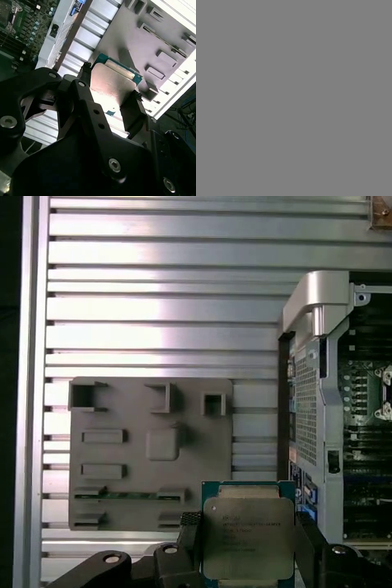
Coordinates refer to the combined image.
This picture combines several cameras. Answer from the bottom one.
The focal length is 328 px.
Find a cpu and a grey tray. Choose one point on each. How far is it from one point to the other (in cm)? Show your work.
Cpu: pixel (247, 541), depth ≈ 15.0 cm
Grey tray: pixel (123, 409), depth ≈ 44.3 cm
Difference across the image ≈ 15.8 cm
Depth difference = 44.3 − 15.0 = 29.3 cm
Total distance = √(difference across the image² + depth difference²) = √(15.8² + 29.3²) = 33.3 cm
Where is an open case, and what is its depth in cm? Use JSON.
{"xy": [321, 290], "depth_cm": 28.6}
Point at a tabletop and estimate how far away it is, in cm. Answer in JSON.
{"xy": [172, 278], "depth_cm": 45.7}
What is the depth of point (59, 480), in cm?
44.5
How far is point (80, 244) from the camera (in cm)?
45.7
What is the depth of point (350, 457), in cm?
43.0
